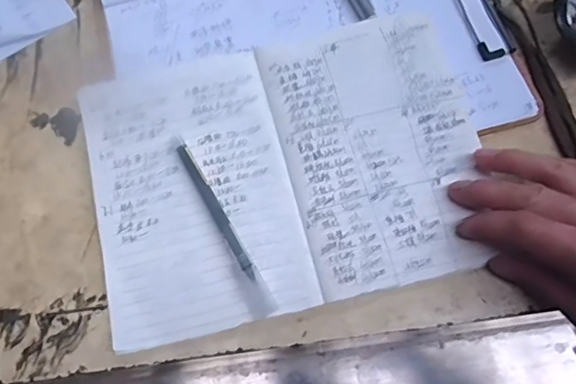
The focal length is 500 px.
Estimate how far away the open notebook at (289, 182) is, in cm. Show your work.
Opposite edges: (97, 226), (478, 134)
Physical size ≈ 27.6 cm
Size in the image = √((478 - 97)² + (226 - 134)²) = 392 px
Distance = focal length · physical size / size in the image = 500 · 27.6 / 392 = 35.2 cm
